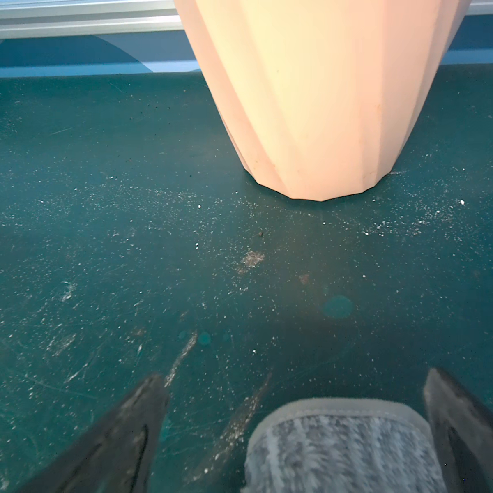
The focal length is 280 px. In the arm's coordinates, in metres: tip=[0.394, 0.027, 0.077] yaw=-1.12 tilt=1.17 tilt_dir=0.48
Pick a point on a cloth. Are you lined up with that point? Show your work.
Cloth: at (339, 449)
Spot straight below the gripper: (301, 412)
Offset right in the image ≈ 0.015 m
Offset up in the image ≈ -0.012 m
Image right, in the arm's axes = (cos(yaw), sin(yaw)) = (cos(-1.12), sin(-1.12)) = (0.436, -0.900)
Image up, in the arm's axes = (-sin(yaw), cos(yaw)) = (0.900, 0.436)
Move = offset right × image right + offset up × image up = 0.015 × (0.436, -0.900) + (-0.012) × (0.900, 0.436) = (-0.004, -0.019) m
New position = tip + move = (0.394, 0.027) + (-0.004, -0.019) = (0.390, 0.008) m
Distance to move = √((-0.004)² + (-0.019)²) = 0.019 m
Lined up (within 0.02 m)? 0.019 < 0.02, so yes
